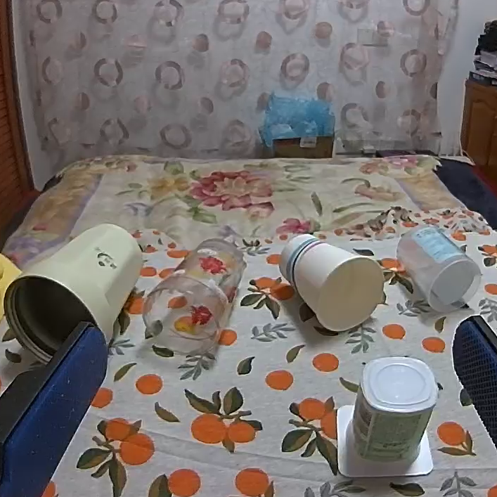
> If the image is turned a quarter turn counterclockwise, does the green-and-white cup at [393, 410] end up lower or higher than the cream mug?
higher
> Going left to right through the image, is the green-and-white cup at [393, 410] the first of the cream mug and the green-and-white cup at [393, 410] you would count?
no
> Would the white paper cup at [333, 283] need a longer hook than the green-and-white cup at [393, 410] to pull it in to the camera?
yes
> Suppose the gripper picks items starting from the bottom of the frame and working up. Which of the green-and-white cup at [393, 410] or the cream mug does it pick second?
the cream mug
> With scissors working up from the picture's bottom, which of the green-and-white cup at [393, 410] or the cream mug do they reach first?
the green-and-white cup
